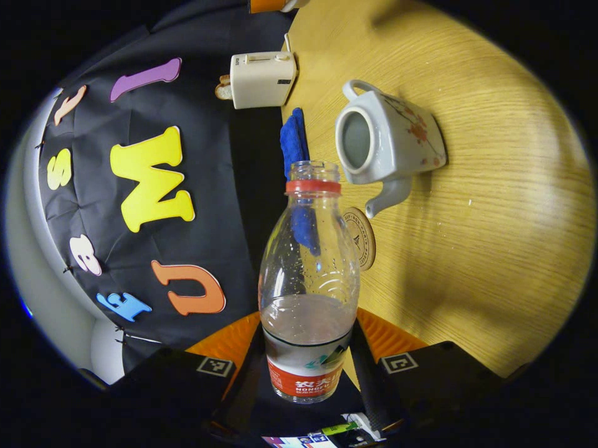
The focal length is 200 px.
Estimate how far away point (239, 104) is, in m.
0.393
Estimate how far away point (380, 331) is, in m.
0.094
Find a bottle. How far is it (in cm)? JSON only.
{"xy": [308, 282], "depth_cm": 8.7}
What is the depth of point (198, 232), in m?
0.546
